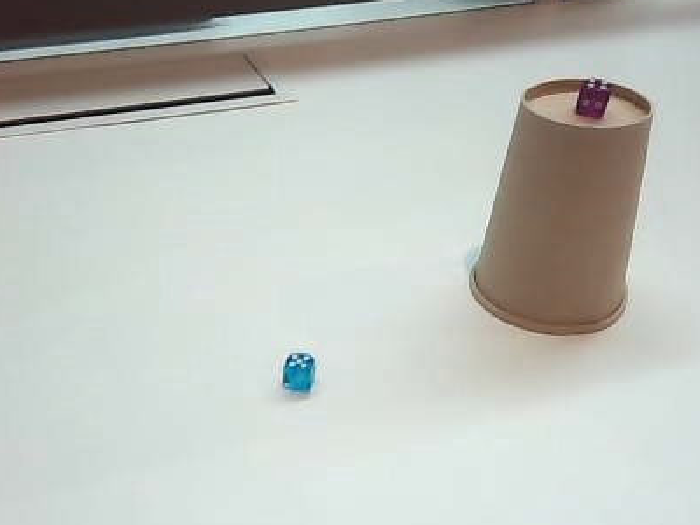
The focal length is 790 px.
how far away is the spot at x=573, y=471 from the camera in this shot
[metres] 0.290 m
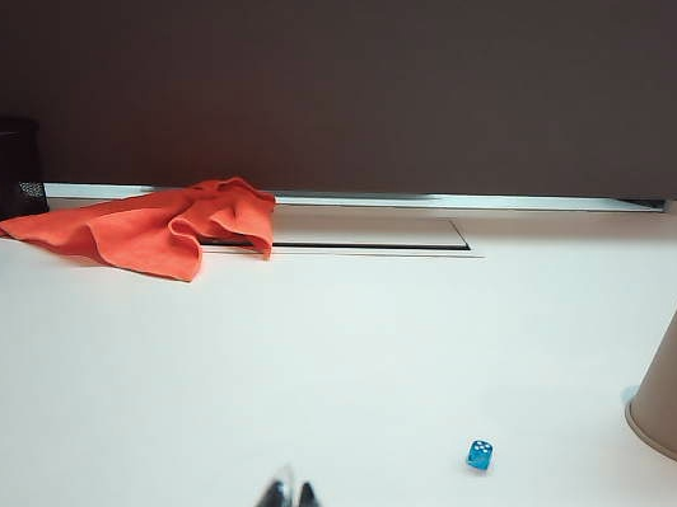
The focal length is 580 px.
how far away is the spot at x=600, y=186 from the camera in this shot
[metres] 0.741 m
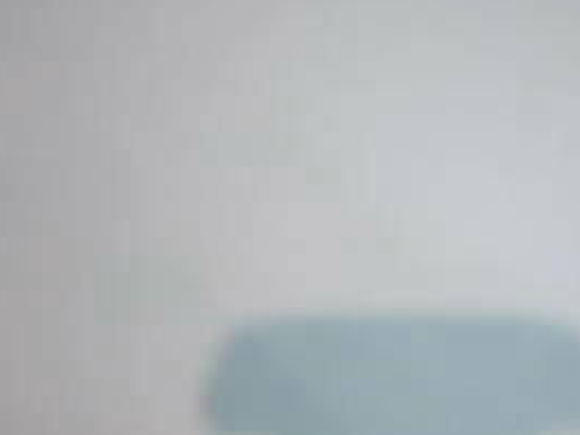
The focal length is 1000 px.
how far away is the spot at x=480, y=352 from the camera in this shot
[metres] 0.221 m
